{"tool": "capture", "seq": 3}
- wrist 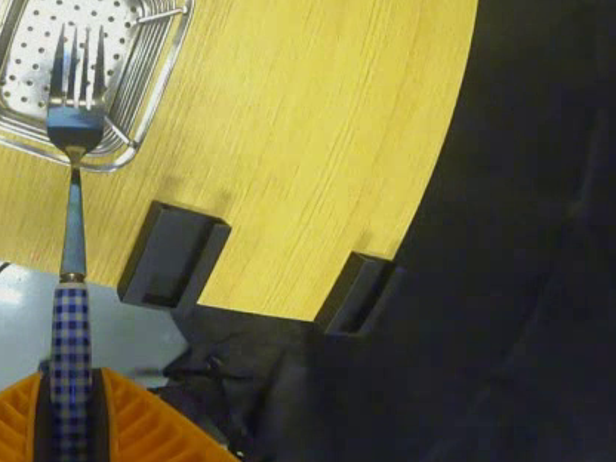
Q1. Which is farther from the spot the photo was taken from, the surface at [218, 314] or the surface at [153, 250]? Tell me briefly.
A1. The surface at [218, 314] sits farther back.

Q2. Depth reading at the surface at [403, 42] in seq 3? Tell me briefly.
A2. Close to 352 millimetres.

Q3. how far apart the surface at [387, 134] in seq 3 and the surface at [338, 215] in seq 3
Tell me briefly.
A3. That's roughly 80 millimetres.

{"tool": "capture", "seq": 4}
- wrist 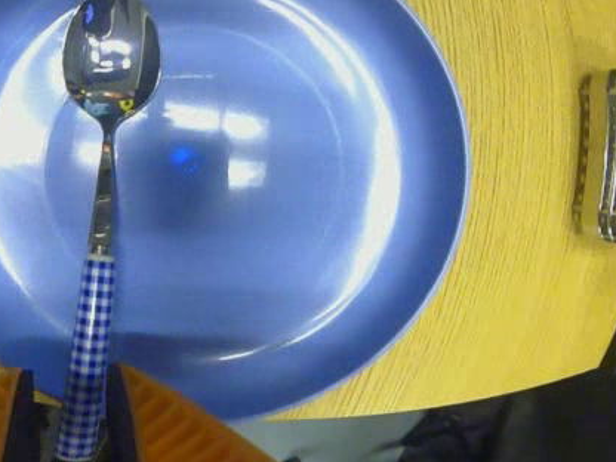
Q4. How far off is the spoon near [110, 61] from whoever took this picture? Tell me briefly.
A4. 150 millimetres, roughly.

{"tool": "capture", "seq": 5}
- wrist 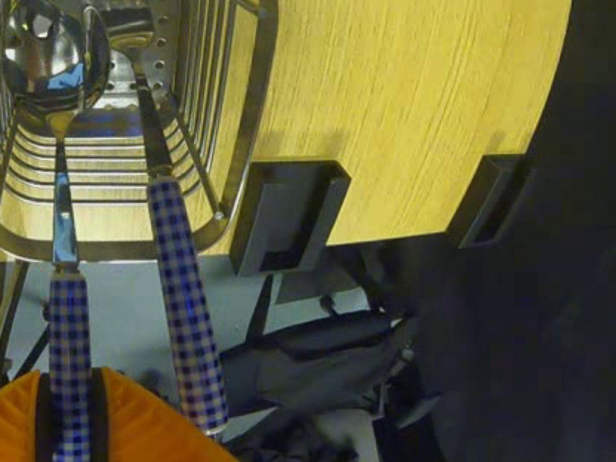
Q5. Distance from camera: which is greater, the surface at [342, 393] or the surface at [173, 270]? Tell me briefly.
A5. Probably the surface at [342, 393].

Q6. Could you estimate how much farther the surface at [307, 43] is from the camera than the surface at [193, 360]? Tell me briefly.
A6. It's 91 millimetres deeper.

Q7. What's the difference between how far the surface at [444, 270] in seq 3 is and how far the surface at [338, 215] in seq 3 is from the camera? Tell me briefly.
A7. The surface at [444, 270] in seq 3 sits 96 millimetres further back.

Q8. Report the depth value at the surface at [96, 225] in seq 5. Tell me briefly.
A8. 255 millimetres from the camera.

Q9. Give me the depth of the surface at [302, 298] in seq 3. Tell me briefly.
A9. Looks like 394 millimetres.

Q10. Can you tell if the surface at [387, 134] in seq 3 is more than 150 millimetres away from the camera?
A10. yes

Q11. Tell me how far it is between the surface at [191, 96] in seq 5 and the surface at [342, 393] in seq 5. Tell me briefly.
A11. Estimated: 897 millimetres.

